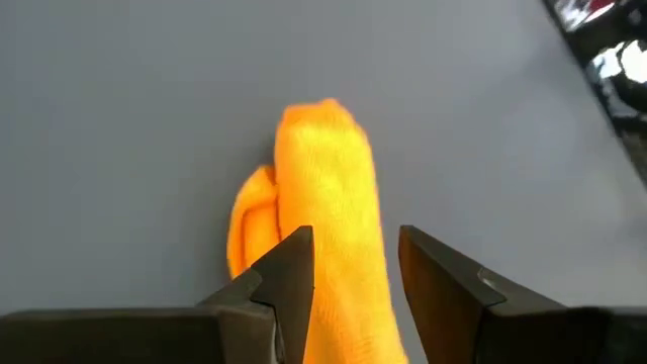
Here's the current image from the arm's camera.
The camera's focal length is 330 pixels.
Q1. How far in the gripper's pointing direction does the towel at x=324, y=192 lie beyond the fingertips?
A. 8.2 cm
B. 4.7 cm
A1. B

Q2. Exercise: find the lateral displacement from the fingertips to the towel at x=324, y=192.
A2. 1.1 cm to the left.

